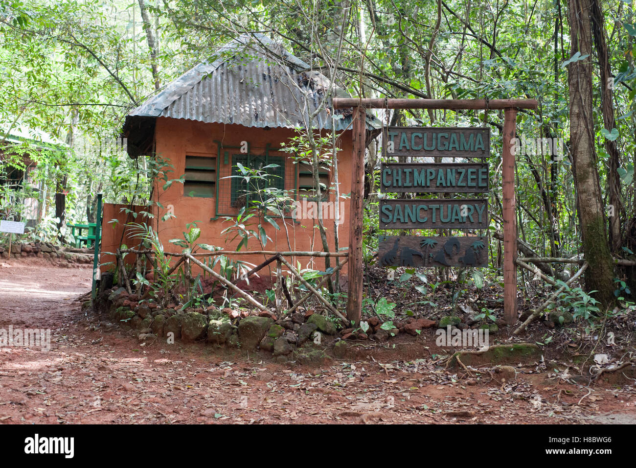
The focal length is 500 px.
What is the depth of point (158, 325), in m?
6.23
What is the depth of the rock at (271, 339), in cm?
566.4
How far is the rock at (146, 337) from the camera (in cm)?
618.8
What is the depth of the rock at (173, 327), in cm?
609.0
